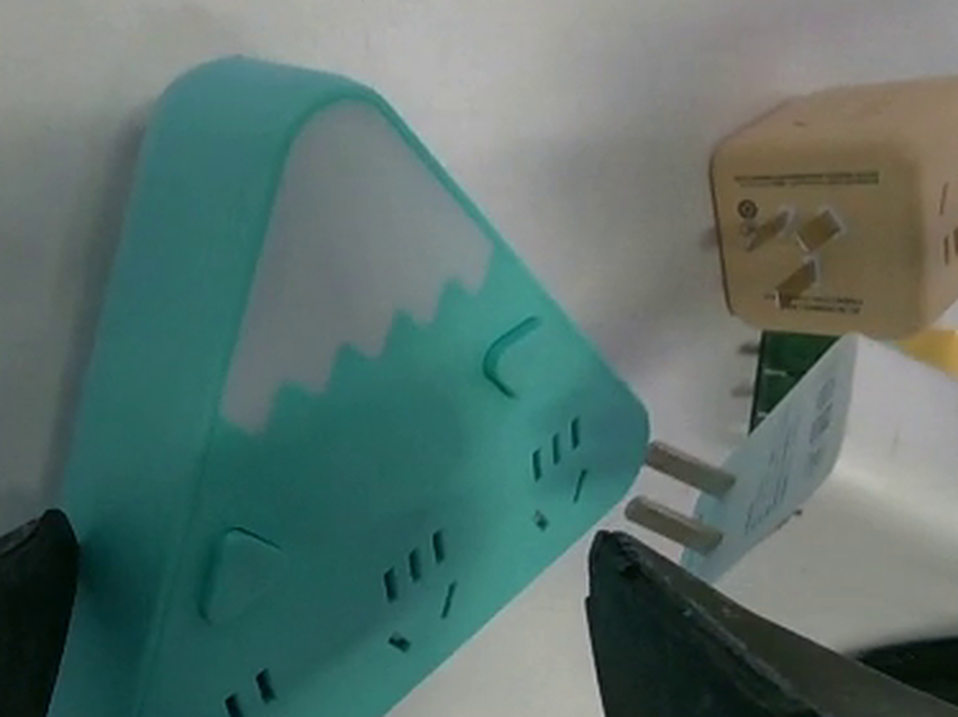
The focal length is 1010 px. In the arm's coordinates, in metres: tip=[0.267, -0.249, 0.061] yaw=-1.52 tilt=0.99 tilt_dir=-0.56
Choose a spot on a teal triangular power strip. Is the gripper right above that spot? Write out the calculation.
Teal triangular power strip: pixel (352, 428)
Going straight down, the gripper lands at: (307, 541)
Gap right in the image ≈ 0.006 m
Gap up in the image ≈ 0.018 m
Image right, in the arm's axes = (cos(yaw), sin(yaw)) = (cos(-1.52), sin(-1.52)) = (0.051, -0.999)
Image up, in the arm's axes = (-sin(yaw), cos(yaw)) = (0.999, 0.051)
Move = gap right × image right + gap up × image up = 0.006 × (0.051, -0.999) + 0.018 × (0.999, 0.051) = (0.018, -0.005) m
Goal = tip + move = (0.267, -0.249) + (0.018, -0.005) = (0.285, -0.254) m
Distance to move = √(0.018² + (-0.005)²) = 0.019 m
Lined up (within 0.02 m)? 0.019 < 0.02, so yes
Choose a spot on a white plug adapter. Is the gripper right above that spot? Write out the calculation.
White plug adapter: pixel (897, 505)
Going straight down, the gripper lands at: (307, 541)
Gap right in the image ≈ 0.051 m
Gap up in the image ≈ 0.009 m
Image right, in the arm's axes = (cos(yaw), sin(yaw)) = (cos(-1.52), sin(-1.52)) = (0.051, -0.999)
Image up, in the arm's axes = (-sin(yaw), cos(yaw)) = (0.999, 0.051)
Move = gap right × image right + gap up × image up = 0.051 × (0.051, -0.999) + 0.009 × (0.999, 0.051) = (0.012, -0.050) m
Goal = tip + move = (0.267, -0.249) + (0.012, -0.050) = (0.279, -0.299) m
Distance to move = √(0.012² + (-0.050)²) = 0.051 m
Lined up (within 0.02 m)? 0.051 ≥ 0.02, so no
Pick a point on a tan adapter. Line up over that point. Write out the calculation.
Tan adapter: pixel (859, 198)
Going straight down, the gripper lands at: (307, 541)
Gap right in the image ≈ 0.170 m
Gap up in the image ≈ 0.063 m
Image right, in the arm's axes = (cos(yaw), sin(yaw)) = (cos(-1.52), sin(-1.52)) = (0.051, -0.999)
Image up, in the arm's axes = (-sin(yaw), cos(yaw)) = (0.999, 0.051)
Move = gap right × image right + gap up × image up = 0.170 × (0.051, -0.999) + 0.063 × (0.999, 0.051) = (0.072, -0.167) m
Goal = tip + move = (0.267, -0.249) + (0.072, -0.167) = (0.339, -0.416) m
Distance to move = √(0.072² + (-0.167)²) = 0.182 m
Lined up already (within 0.02 m)? 0.182 ≥ 0.02, so no
